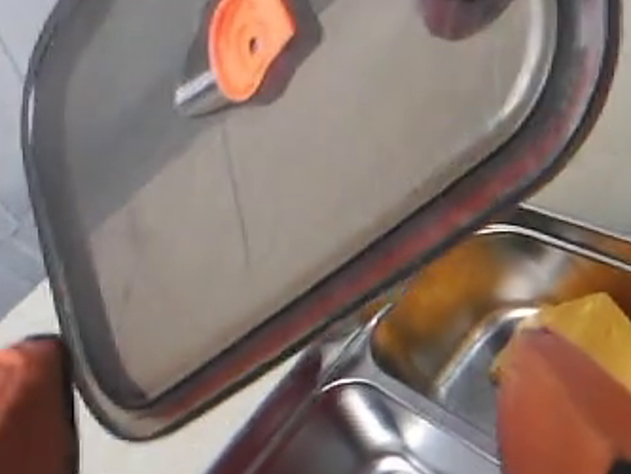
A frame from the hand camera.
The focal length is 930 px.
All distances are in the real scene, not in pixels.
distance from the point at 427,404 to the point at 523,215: 8.6 centimetres
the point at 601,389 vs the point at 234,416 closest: the point at 601,389
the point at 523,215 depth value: 38.6 centimetres
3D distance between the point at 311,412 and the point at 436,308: 7.3 centimetres
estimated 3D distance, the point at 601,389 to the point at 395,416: 29.5 centimetres
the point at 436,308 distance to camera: 41.4 centimetres
